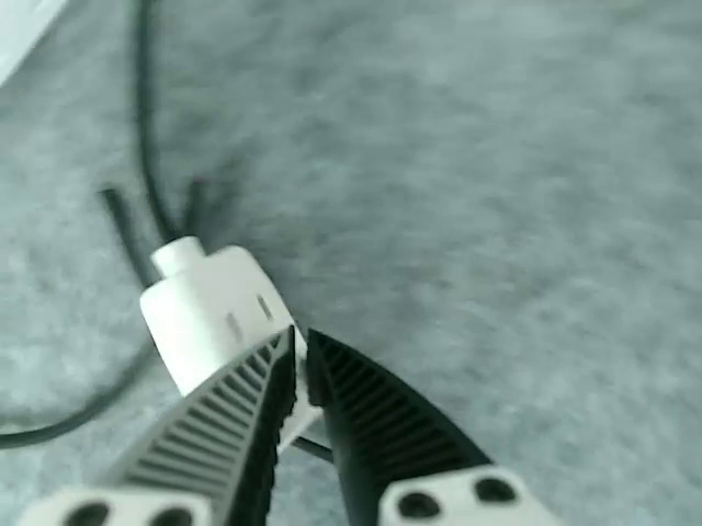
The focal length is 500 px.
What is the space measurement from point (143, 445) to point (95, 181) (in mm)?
75

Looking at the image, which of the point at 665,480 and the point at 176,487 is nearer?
the point at 176,487

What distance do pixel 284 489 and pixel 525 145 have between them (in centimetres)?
12.0

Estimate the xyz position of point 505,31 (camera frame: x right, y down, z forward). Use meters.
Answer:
(0.038, -0.052, 0.116)

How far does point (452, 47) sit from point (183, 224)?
0.262ft

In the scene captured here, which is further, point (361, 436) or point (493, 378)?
point (493, 378)

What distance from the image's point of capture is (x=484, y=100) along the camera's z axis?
0.394 feet

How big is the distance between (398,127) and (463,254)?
0.037 metres

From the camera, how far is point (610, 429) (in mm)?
146

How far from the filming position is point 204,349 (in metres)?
0.120

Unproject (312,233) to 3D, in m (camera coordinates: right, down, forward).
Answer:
(-0.007, -0.006, 0.131)

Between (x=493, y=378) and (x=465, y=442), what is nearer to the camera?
(x=465, y=442)

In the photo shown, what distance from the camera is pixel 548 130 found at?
0.122m

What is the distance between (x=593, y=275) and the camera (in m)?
0.132

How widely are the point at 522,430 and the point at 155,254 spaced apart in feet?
0.376

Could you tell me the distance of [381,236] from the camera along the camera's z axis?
130 millimetres

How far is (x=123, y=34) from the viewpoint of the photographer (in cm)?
12.1

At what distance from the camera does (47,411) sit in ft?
0.490

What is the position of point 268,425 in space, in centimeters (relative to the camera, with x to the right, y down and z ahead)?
(-1.4, 3.2, 9.5)

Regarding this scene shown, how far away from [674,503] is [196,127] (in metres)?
0.178

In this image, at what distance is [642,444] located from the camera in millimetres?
147
